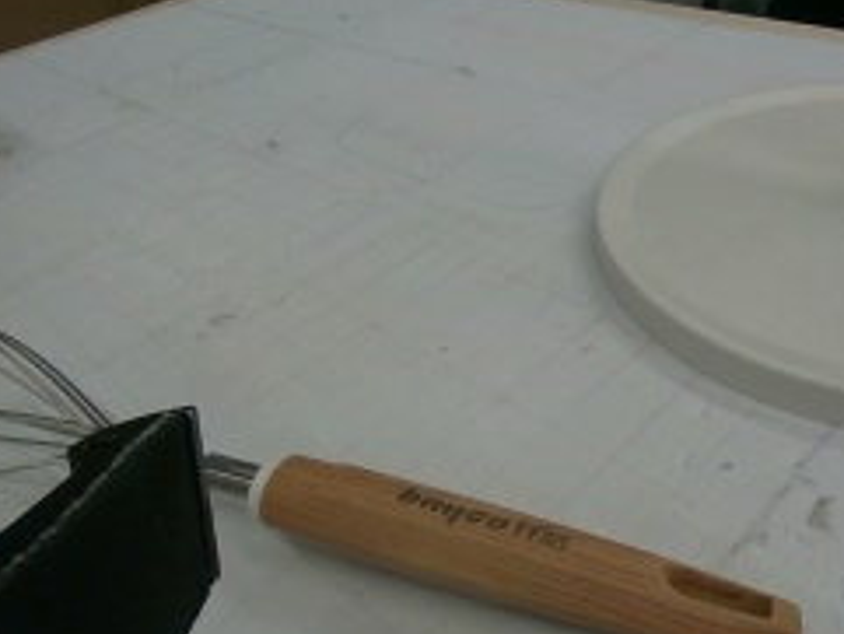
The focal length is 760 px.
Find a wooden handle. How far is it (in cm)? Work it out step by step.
Position in the image: (530, 555)
Edge pixels: (491, 599), (516, 512)
Size in the image = √((516 − 491)² + (599 − 512)²) = 91 px
Real size ≈ 1.9 cm
Depth = focal length × real size ÷ size in the image = 760 × 1.9 ÷ 91 = 15.9 cm
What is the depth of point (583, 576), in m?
0.152
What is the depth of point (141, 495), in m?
0.076
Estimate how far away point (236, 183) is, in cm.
34.3
